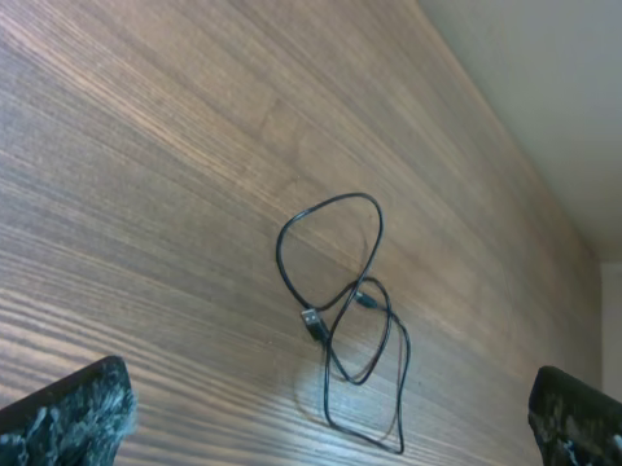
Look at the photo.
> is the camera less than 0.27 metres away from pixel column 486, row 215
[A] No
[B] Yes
[A]
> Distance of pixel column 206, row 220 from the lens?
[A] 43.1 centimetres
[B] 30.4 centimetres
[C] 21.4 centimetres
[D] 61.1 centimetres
[B]
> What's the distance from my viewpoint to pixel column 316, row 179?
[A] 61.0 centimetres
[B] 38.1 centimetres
[B]
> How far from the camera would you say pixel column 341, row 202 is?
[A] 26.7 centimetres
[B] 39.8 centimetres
[B]
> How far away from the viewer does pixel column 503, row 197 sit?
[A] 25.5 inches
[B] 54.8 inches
[A]
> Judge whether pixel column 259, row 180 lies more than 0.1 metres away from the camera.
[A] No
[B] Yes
[B]
